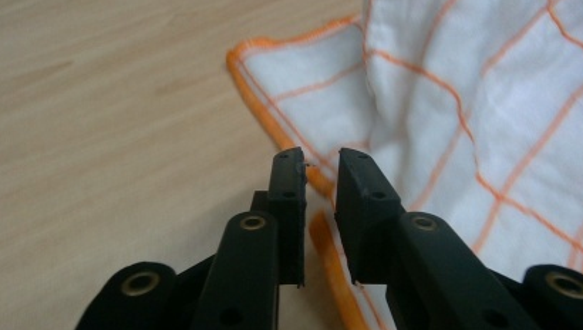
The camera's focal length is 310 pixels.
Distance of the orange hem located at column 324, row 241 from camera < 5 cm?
no
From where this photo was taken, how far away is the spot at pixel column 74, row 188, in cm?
about 14.4 cm
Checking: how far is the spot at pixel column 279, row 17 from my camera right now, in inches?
about 8.2 in
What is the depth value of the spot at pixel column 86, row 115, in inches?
about 6.5 in
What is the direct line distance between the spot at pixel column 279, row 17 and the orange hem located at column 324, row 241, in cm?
about 16.0 cm
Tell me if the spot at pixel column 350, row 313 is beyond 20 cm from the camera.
no
